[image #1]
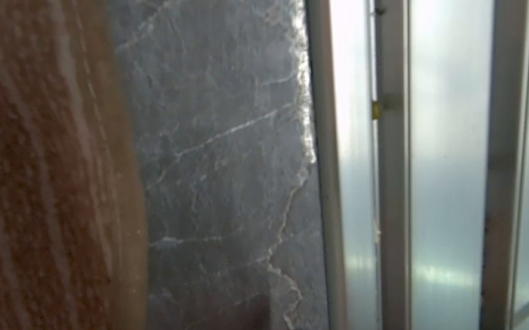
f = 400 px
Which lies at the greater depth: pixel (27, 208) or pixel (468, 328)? pixel (468, 328)
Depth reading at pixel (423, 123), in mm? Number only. 104
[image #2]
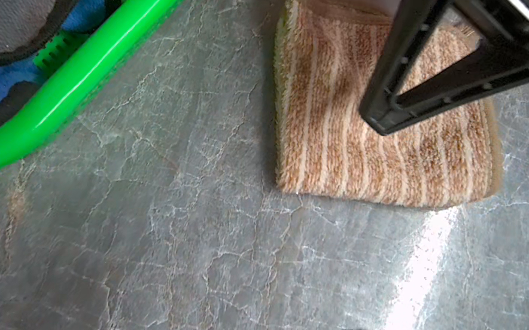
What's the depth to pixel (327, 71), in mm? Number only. 268
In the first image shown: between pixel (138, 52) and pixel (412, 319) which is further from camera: pixel (412, 319)
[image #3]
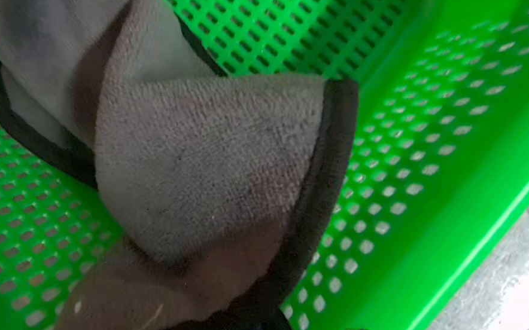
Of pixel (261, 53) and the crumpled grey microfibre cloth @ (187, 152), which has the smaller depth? crumpled grey microfibre cloth @ (187, 152)
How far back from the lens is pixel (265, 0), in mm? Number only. 206
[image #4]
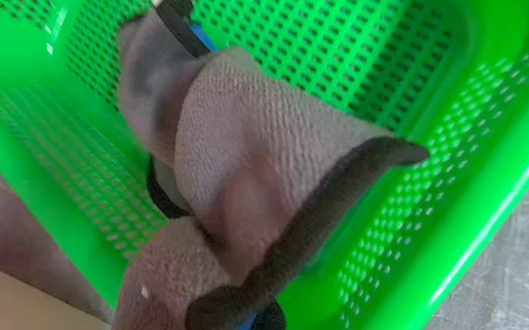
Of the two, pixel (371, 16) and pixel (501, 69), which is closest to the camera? pixel (501, 69)
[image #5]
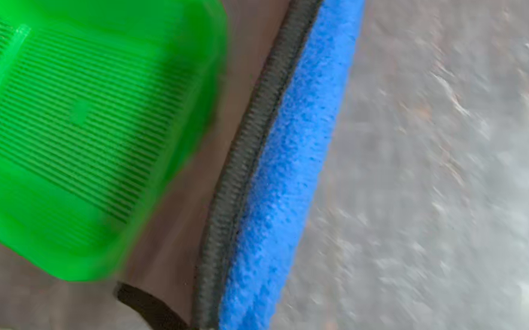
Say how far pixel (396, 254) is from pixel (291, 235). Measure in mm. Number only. 253
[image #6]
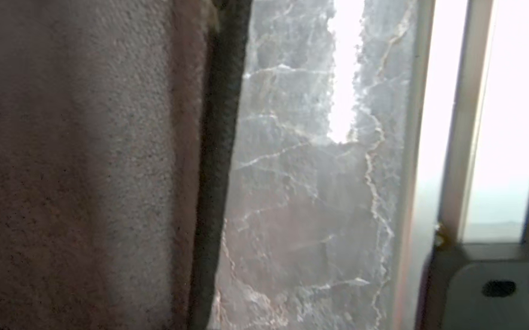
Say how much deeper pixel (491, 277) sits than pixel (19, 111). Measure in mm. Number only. 38
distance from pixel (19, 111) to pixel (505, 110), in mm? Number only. 150
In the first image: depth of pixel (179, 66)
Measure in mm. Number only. 87
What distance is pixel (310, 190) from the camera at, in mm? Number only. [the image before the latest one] 129
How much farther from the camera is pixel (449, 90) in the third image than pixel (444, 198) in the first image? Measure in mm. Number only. 41
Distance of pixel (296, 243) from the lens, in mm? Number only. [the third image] 123
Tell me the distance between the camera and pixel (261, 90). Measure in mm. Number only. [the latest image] 124
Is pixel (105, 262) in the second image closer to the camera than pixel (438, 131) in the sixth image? no
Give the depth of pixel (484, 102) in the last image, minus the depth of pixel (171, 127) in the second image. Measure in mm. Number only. -123
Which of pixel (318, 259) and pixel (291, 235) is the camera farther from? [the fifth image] pixel (318, 259)
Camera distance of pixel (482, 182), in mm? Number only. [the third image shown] 117
